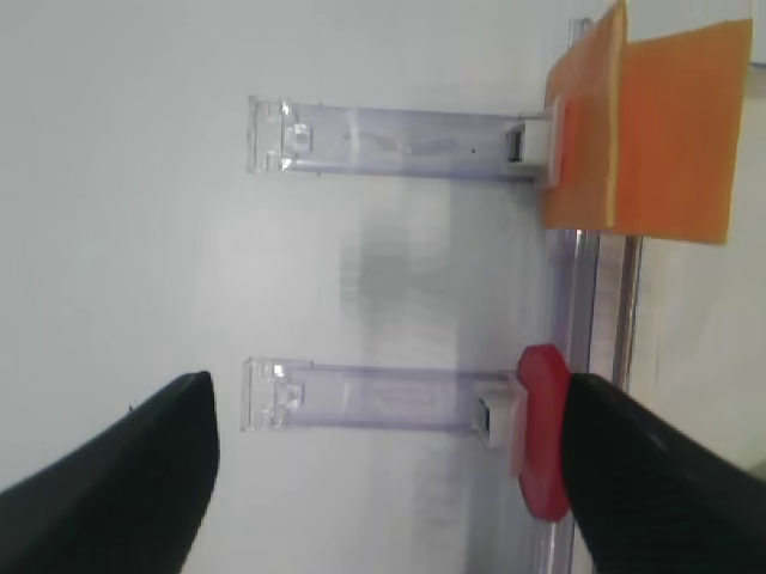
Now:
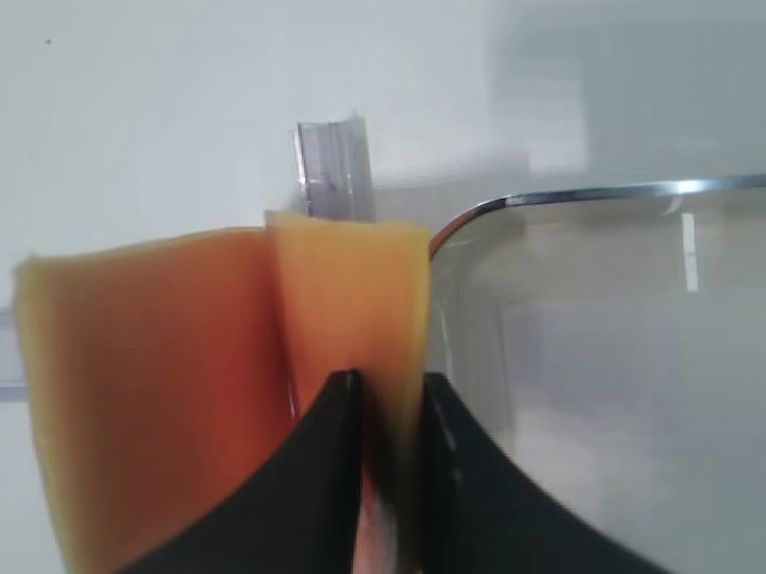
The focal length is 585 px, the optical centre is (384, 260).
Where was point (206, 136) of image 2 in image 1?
[515, 20]
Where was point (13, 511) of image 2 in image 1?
[294, 265]
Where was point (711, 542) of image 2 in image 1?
[749, 281]
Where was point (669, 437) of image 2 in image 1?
[736, 220]
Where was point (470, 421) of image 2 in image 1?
on the gripper
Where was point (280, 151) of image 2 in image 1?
[559, 35]
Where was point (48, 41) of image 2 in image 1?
out of view
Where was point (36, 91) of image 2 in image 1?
out of view
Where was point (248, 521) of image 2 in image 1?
on the gripper
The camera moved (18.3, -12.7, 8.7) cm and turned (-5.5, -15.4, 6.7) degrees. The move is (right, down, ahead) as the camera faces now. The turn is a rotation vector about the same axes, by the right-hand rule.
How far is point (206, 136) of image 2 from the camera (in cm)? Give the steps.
Same point in image 1: (515, 20)
Lens distortion: small
Corrected for the turn = (515, 20) rotated by (5.5, 15.4, -6.7) degrees = (668, -104)
Parallax in x = 668 - 206 = 462 px
Pixels from centre = 668 - 384 = 284 px
Depth = (focal length * move right - pixels from centre * move ahead) / parallax = (585 * 18.3 - 284 * 8.7) / 462 = (10705.5 - 2470.8) / 462 = 8234.7 / 462 = 17.8 cm
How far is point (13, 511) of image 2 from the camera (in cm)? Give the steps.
Same point in image 1: (294, 265)
Lens distortion: small
Corrected for the turn = (294, 265) rotated by (5.5, 15.4, -6.7) degrees = (450, 210)
Parallax in x = 450 - 13 = 437 px
Pixels from centre = 450 - 384 = 66 px
Depth = (focal length * move right - pixels from centre * move ahead) / parallax = (585 * 18.3 - 66 * 8.7) / 437 = (10705.5 - 574.2) / 437 = 10131.3 / 437 = 23.2 cm
